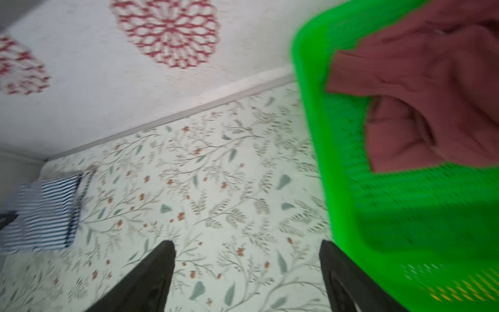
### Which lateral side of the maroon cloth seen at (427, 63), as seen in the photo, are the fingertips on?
left

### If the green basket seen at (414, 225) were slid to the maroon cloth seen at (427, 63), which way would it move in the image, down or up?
up

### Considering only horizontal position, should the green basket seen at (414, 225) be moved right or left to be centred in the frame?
left

